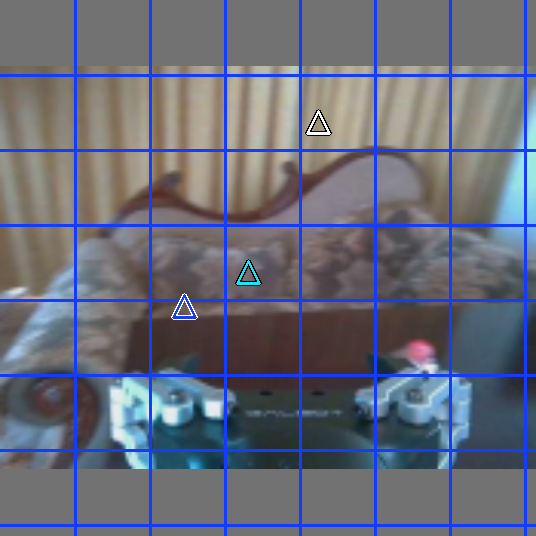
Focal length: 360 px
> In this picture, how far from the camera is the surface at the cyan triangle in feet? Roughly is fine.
5
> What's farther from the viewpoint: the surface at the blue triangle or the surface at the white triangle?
surface at the white triangle
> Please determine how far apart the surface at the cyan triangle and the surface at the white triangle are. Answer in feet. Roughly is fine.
4
